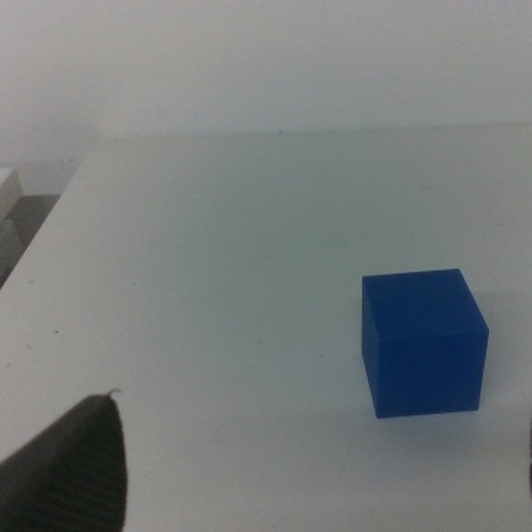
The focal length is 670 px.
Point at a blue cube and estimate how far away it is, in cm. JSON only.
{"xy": [426, 331], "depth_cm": 29.3}
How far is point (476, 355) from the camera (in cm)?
29.8
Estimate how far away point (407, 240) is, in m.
0.45
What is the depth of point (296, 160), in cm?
56.5
